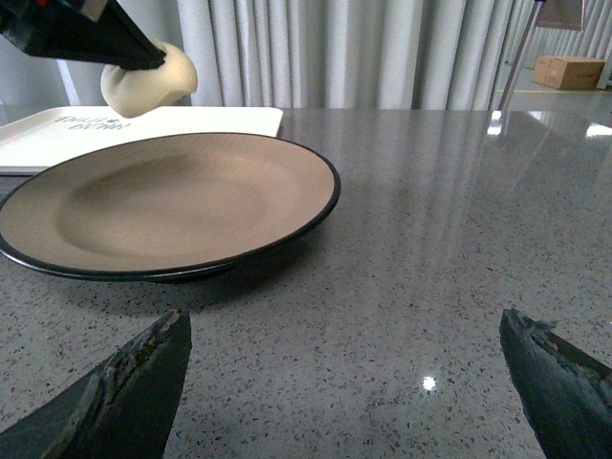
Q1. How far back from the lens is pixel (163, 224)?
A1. 28.1 centimetres

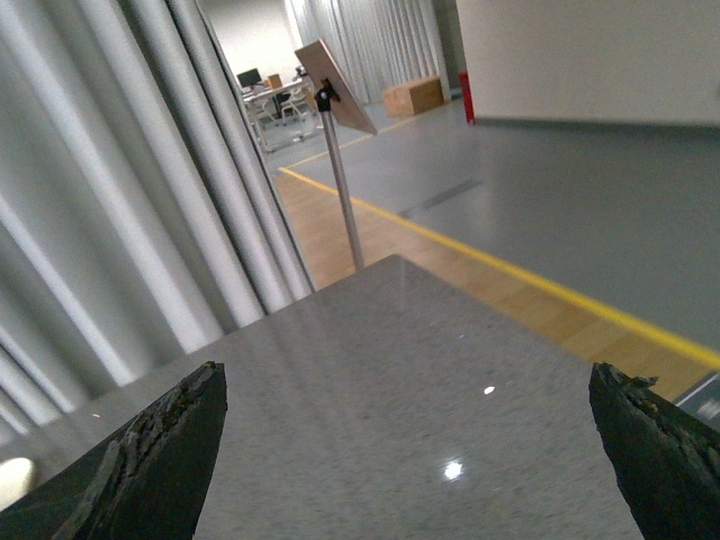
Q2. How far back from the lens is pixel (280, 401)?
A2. 48.6 centimetres

